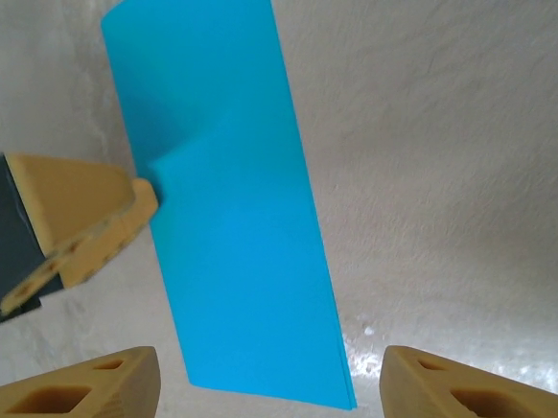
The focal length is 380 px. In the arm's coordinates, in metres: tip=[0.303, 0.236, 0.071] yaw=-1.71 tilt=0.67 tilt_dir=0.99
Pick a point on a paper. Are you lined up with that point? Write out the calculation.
Paper: at (197, 64)
Where the gripper would land, going straight down: (364, 293)
Offset right in the image ≈ -0.080 m
Offset up in the image ≈ 0.090 m
Image right, in the arm's axes = (cos(yaw), sin(yaw)) = (cos(-1.71), sin(-1.71)) = (-0.139, -0.990)
Image up, in the arm's axes = (-sin(yaw), cos(yaw)) = (0.990, -0.139)
Move = offset right × image right + offset up × image up = -0.080 × (-0.139, -0.990) + 0.090 × (0.990, -0.139) = (0.100, 0.067) m
New position = tip + move = (0.303, 0.236) + (0.100, 0.067) = (0.403, 0.303) m
Distance to move = √(0.100² + 0.067²) = 0.120 m
Lined up (within 0.02 m)? 0.120 ≥ 0.02, so no
